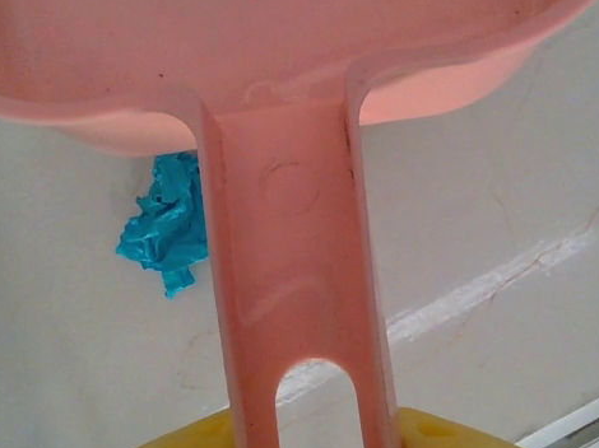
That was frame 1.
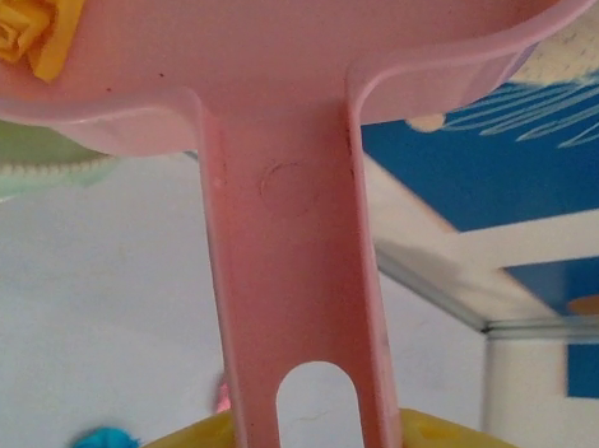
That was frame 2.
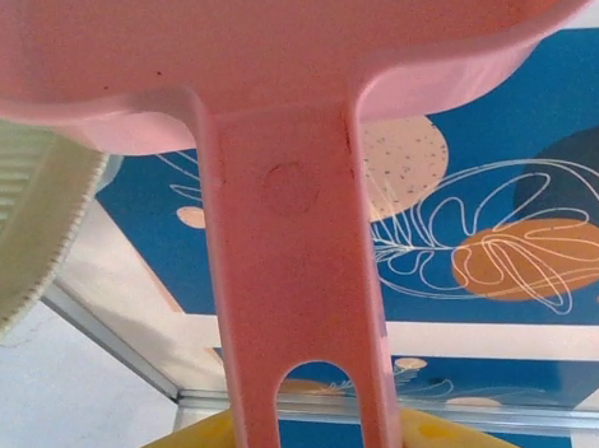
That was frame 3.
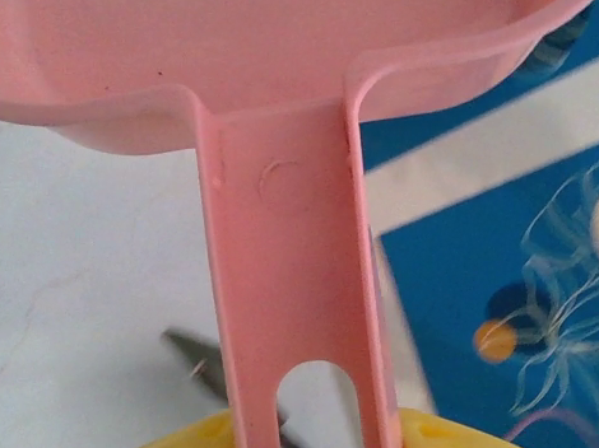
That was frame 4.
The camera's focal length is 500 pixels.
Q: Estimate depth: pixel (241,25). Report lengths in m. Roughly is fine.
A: 0.12 m
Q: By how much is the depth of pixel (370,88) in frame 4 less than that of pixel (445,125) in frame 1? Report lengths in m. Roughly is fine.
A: 0.11 m
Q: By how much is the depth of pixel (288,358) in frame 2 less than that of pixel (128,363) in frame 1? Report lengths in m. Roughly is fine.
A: 0.11 m
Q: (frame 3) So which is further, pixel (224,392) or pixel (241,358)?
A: Pixel (224,392)
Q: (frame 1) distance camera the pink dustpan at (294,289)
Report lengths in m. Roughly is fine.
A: 0.08 m
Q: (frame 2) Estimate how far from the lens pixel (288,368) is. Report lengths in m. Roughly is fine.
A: 0.08 m
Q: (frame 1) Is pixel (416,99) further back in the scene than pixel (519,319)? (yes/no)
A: No
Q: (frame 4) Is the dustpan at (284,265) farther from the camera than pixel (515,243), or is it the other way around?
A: Pixel (515,243)
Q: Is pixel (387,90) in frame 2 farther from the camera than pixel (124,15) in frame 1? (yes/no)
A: No
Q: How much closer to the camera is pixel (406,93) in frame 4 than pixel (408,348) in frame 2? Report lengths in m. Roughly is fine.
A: 0.67 m
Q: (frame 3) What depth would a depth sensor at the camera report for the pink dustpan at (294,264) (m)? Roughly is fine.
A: 0.08 m
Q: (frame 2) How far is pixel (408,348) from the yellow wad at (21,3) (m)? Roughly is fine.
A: 0.73 m
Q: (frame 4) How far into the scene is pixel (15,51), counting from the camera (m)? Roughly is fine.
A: 0.12 m
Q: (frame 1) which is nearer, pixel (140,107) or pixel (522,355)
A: Pixel (140,107)
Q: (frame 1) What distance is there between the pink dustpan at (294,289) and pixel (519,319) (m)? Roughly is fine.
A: 0.15 m
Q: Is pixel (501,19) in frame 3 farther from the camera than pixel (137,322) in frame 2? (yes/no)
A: No
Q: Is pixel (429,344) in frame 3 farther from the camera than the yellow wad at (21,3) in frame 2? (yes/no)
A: Yes
